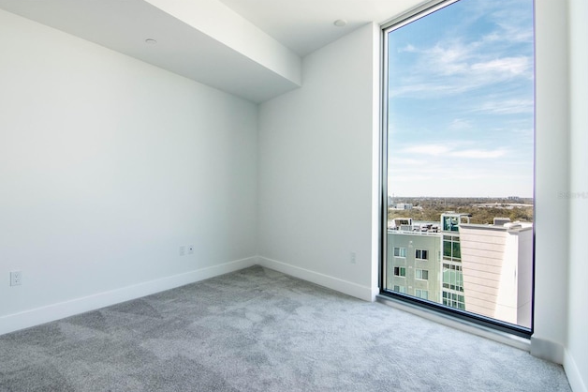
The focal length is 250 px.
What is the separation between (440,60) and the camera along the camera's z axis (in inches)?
94.6

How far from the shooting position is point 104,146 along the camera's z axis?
248 cm

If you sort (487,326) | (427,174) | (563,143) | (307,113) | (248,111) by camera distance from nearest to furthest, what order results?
(563,143), (487,326), (427,174), (307,113), (248,111)

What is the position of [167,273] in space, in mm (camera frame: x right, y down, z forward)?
(-1480, 898, 2927)

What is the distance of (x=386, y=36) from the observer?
2.75 m

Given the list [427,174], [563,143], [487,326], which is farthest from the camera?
[427,174]

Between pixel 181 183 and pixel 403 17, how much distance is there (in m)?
3.04

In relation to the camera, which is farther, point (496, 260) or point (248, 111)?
point (248, 111)

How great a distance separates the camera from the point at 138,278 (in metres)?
2.70

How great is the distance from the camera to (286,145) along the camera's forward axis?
3533 mm

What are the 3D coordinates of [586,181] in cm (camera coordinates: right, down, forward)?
(157, -8, 136)

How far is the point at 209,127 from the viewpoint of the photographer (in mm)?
3350

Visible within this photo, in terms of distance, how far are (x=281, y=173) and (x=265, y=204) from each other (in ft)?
1.89

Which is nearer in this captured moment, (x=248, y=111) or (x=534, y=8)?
(x=534, y=8)

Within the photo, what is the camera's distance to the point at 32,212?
2.09m

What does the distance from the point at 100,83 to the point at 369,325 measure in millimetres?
3354

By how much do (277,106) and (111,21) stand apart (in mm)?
2032

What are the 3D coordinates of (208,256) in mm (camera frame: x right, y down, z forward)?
(-1137, 798, 3332)

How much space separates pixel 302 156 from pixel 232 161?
1055 mm

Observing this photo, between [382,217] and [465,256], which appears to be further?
[382,217]

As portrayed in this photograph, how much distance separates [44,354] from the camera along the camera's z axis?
5.66 feet

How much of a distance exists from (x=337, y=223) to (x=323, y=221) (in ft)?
0.67

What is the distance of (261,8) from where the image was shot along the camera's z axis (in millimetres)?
2465
